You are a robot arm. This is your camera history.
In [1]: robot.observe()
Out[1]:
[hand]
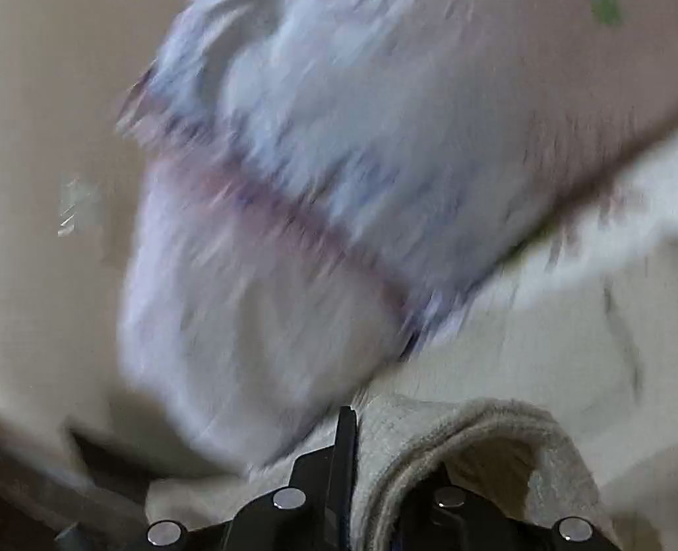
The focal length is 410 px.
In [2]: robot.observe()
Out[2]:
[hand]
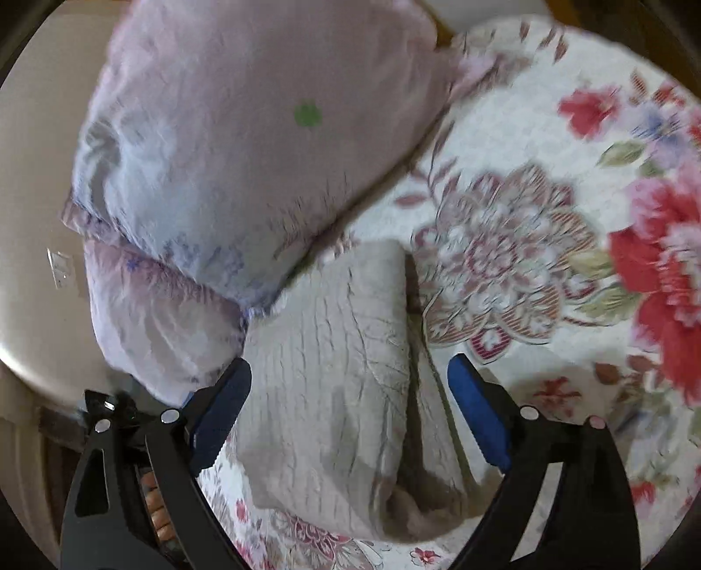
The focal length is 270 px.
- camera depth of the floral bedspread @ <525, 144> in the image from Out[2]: 13 centimeters
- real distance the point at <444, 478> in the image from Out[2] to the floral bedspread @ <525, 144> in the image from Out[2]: 20 centimeters
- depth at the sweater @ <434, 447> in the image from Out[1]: 8 centimeters
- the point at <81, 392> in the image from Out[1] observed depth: 78 centimeters
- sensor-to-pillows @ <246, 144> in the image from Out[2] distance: 18 centimeters
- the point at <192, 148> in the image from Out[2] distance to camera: 18 centimeters
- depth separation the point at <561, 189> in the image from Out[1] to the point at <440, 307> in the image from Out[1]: 11 centimeters
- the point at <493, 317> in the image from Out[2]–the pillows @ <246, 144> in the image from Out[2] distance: 21 centimeters
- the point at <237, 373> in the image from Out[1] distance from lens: 45 centimeters
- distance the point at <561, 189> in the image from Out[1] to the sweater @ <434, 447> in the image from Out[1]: 24 centimeters
